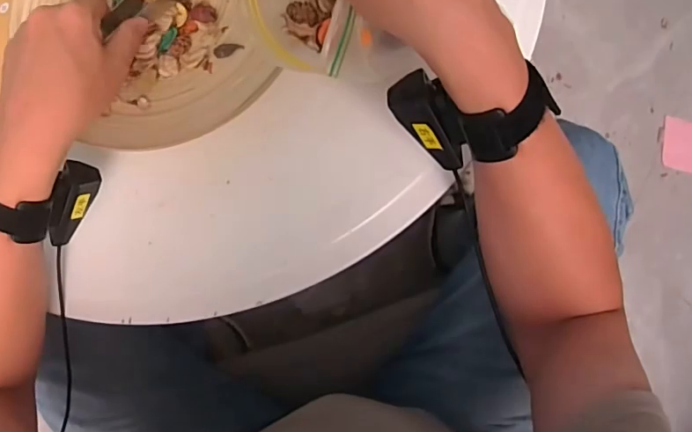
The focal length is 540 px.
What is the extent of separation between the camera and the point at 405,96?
33.3cm

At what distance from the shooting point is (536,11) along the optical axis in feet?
1.44

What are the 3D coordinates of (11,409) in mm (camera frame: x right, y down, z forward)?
(-246, 169, 353)

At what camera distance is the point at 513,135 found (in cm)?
30.1

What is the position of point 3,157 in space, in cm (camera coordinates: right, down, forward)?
(-23.4, -3.5, 31.8)

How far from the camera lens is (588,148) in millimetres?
446

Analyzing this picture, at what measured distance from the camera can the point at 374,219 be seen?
43.2cm

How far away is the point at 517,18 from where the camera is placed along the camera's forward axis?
43.7 cm

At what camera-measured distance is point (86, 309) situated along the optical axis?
1.452 ft

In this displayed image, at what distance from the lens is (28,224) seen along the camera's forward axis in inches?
13.30

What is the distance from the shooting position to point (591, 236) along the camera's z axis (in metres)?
0.33

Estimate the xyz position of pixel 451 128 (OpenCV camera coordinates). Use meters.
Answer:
(0.068, -0.052, 0.339)
